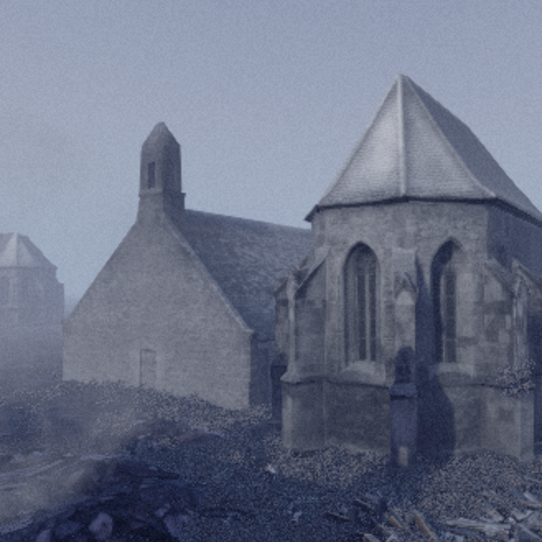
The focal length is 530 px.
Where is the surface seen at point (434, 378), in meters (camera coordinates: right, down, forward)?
(4.67, 3.05, 14.47)

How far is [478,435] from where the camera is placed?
14.6m

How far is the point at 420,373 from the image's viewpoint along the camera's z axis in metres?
14.4

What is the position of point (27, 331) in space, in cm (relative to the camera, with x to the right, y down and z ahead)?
(-2700, 695, 6308)

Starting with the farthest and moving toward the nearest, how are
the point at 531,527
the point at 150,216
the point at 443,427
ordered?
the point at 150,216
the point at 443,427
the point at 531,527

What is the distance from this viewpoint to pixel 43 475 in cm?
1472

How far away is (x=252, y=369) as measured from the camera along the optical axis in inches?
862

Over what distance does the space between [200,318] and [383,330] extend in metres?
11.0

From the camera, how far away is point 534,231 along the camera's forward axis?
19452 millimetres

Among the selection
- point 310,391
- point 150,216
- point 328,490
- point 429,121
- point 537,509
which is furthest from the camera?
point 150,216

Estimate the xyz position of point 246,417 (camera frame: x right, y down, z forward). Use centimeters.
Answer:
(-82, 544, 1968)

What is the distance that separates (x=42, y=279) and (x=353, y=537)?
242 feet

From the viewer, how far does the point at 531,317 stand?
1640 centimetres

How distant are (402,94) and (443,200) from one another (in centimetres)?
461

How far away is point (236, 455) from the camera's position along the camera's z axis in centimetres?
1576

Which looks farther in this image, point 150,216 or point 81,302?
point 81,302

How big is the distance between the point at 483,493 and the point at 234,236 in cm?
1983

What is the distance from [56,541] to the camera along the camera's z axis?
33.3ft

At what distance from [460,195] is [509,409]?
614 centimetres

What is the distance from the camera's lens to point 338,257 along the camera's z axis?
15659 millimetres

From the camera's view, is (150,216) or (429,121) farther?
(150,216)

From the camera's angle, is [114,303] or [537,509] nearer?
[537,509]

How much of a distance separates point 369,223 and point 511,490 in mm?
7879
